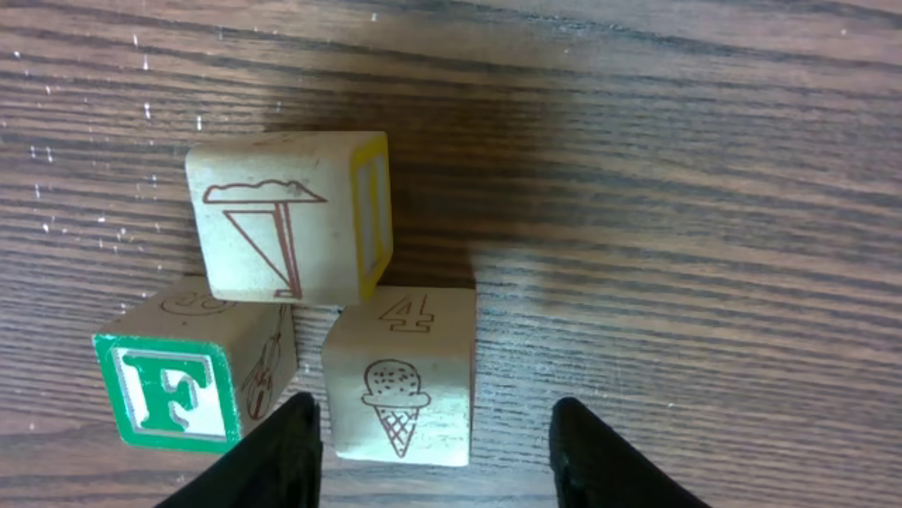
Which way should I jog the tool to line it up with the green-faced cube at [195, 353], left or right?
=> left
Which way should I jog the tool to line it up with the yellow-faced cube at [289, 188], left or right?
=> left
